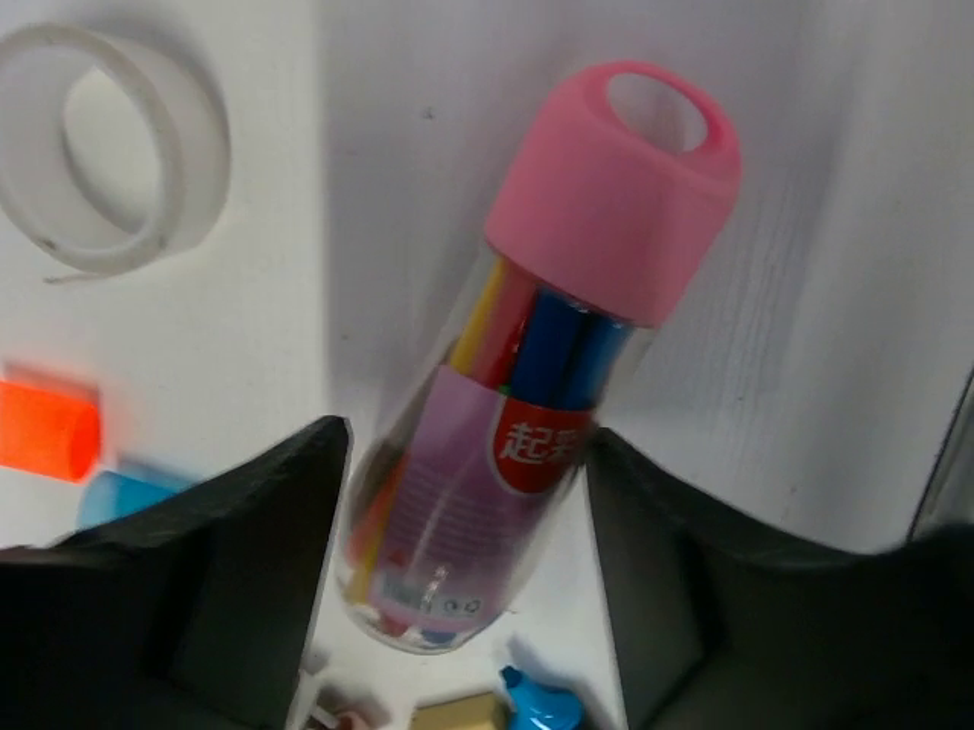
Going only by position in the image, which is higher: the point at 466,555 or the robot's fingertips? the robot's fingertips
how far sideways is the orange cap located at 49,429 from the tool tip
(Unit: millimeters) left: 122 millimeters
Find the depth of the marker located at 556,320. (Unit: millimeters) 114 millimeters
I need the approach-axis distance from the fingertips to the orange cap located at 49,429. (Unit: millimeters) 13 millimeters
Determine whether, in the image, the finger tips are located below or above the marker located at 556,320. below
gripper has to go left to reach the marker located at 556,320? nope
